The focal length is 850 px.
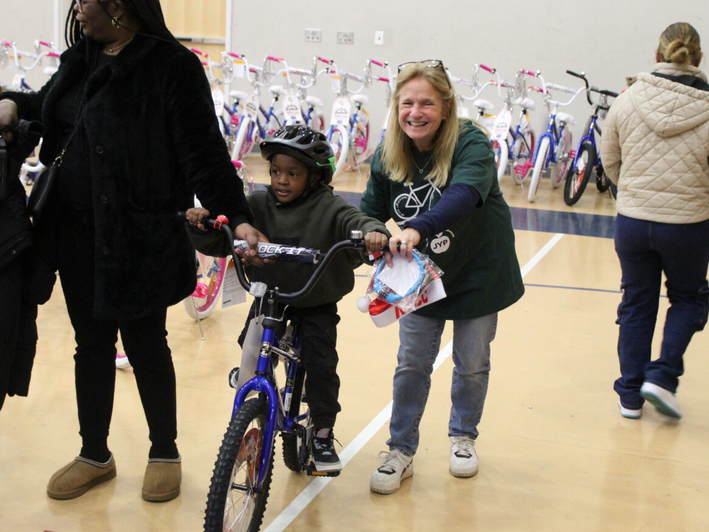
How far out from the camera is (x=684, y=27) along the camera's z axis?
3531mm

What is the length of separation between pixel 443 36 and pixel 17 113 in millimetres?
9263

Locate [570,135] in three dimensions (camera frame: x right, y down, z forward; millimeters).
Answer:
(2556, -1553, 10189)

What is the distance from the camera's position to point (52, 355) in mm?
4086

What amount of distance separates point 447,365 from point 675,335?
3.55 feet

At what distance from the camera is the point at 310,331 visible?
8.63 feet

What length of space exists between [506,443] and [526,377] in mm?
749

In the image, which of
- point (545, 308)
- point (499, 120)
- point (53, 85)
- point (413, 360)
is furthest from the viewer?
point (499, 120)

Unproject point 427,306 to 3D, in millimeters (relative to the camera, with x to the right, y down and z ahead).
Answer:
(243, 135, 2867)

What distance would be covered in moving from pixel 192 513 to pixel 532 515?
1142 millimetres

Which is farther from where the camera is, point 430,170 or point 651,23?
point 651,23

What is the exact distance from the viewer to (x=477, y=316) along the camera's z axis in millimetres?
2869

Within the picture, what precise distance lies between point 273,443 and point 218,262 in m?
2.46

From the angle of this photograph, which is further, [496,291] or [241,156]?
[241,156]

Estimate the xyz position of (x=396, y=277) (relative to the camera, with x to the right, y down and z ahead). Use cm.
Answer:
(11, 3, 230)

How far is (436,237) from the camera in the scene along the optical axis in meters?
2.73

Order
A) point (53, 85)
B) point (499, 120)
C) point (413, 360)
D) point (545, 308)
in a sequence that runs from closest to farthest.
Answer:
point (53, 85) < point (413, 360) < point (545, 308) < point (499, 120)

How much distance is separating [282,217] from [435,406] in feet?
4.94

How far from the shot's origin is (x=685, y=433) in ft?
12.0

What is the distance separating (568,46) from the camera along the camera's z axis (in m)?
10.8

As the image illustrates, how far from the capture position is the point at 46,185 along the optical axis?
2534mm

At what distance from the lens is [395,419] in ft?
10.0

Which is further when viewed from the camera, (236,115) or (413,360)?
(236,115)
